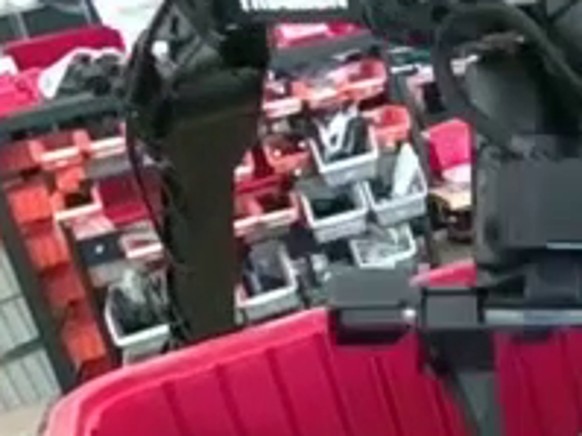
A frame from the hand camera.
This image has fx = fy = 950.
**Question:** Am I right that the surface at (305, 51) is closer to the camera than the surface at (466, 364), or not? True or false?
**Answer:** False.

**Question:** distance camera the surface at (24, 171)
Report lengths in m.
**Answer:** 2.72 m.

**Question:** How far does the surface at (80, 367) sit from the surface at (466, 364) in m?
**Answer:** 2.60 m.

**Question:** Is the camera more than 5.3 m away from the surface at (80, 367)? True or false?
**Answer:** False.

**Question:** Camera-wise, the surface at (59, 162) or the surface at (255, 109), which is closer?
**Answer:** The surface at (255, 109).

**Question:** Quick one: depth of the surface at (352, 340) in m?
**Answer:** 0.41 m.

**Question:** For the log: distance between the surface at (255, 109) and the surface at (59, 162) in m?
**Answer:** 2.01 m.

